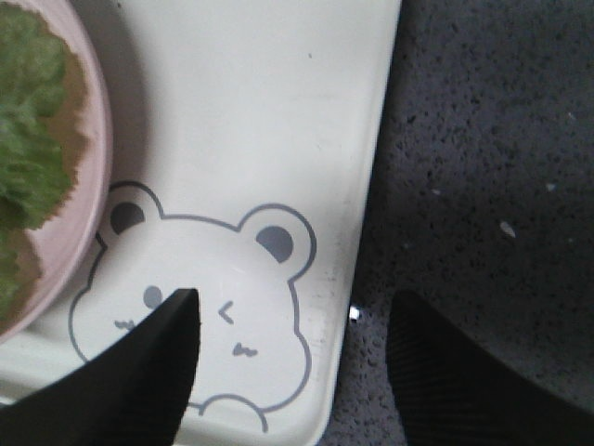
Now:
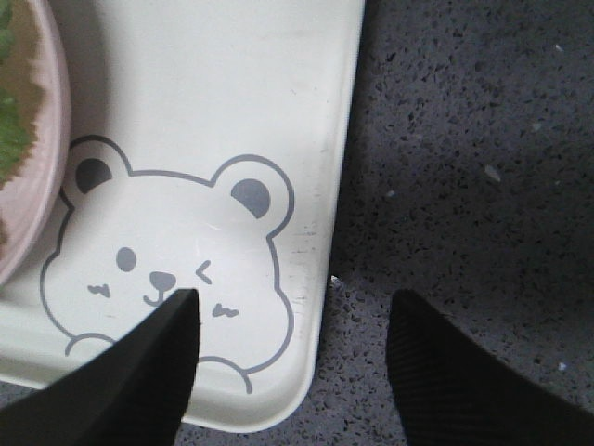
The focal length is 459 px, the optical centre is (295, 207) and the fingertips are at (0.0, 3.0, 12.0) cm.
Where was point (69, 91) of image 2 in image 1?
[112, 139]
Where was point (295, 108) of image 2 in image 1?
[320, 162]
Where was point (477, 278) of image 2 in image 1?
[492, 328]
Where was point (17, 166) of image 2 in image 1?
[57, 207]
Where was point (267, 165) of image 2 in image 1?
[291, 214]
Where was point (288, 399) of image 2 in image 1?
[303, 439]
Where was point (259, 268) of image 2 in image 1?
[279, 311]
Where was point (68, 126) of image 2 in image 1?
[108, 173]
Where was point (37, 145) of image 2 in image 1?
[77, 188]
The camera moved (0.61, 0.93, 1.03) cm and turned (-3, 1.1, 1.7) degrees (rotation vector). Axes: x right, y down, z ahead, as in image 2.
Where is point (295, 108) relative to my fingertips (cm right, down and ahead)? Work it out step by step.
In image 1: (320, 162)
Lens distortion: small
Corrected for the turn = (320, 162) rotated by (3, -1.1, -1.7) degrees = (310, 137)
Parallax in y = 137 − 108 = 29 px
Pixels from centre = 137 − 207 = -70 px
Depth = (focal length × move down − pixels from centre × move ahead) / parallax = (459 × 0.93 − (-70) × 1.03) / 29 = (426.87 − (-72.1)) / 29 = 498.97 / 29 = 17.2 cm
Right of the camera = (x − centre x) × depth / focal length = (295 − 295) × 17.2 / 459 = 0.0 cm
Down from the camera = (y − centre y) × depth / focal length = (108 − 207) × 17.2 / 459 = -3.7 cm
Offset = (right, down, depth) − fingertips = (0.0, -3.7, 17.2) − (0.0, 3.0, 12.0) = (0.0, -6.7, 5.2) cm
Is that point where the fingertips would close? no
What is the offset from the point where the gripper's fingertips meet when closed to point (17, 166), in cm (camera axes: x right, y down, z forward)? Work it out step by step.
In image 1: (57, 207)
Lens distortion: small
Corrected for the turn = (57, 207) rotated by (3, -1.1, -1.7) degrees = (45, 190)
Parallax in x = 45 − 17 = 28 px
Pixels from centre = 45 − 295 = -250 px
Depth = (focal length × move right − pixels from centre × move ahead) / parallax = (459 × 0.61 − (-250) × 1.03) / 28 = (279.99 − (-257.5)) / 28 = 537.49 / 28 = 19.2 cm
Right of the camera = (x − centre x) × depth / focal length = (17 − 295) × 19.2 / 459 = -11.6 cm
Down from the camera = (y − centre y) × depth / focal length = (166 − 207) × 19.2 / 459 = -1.7 cm
Offset = (right, down, depth) − fingertips = (-11.6, -1.7, 19.2) − (0.0, 3.0, 12.0) = (-11.6, -4.7, 7.2) cm
Is that point where the fingertips would close? no
